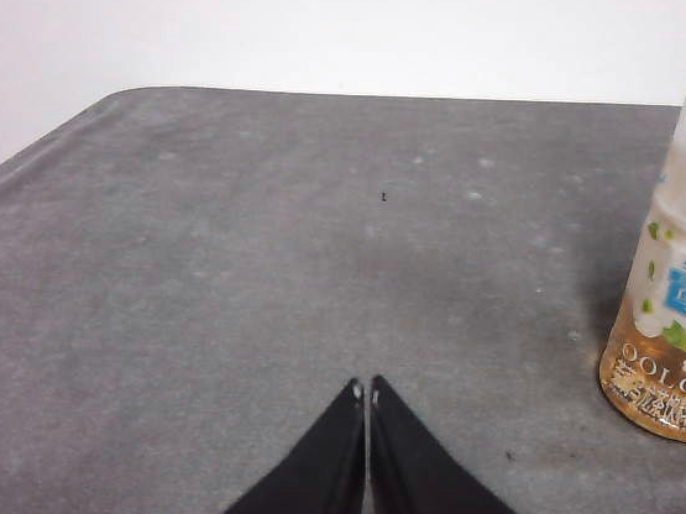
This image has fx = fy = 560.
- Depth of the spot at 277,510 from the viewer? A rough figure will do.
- 7 cm
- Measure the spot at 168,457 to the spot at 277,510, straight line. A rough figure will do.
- 20 cm
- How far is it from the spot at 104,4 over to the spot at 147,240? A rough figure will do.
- 39 cm
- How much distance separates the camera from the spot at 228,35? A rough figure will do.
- 65 cm
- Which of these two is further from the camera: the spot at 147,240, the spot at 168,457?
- the spot at 147,240
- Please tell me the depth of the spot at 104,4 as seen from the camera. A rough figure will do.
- 65 cm
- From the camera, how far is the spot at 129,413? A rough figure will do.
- 27 cm
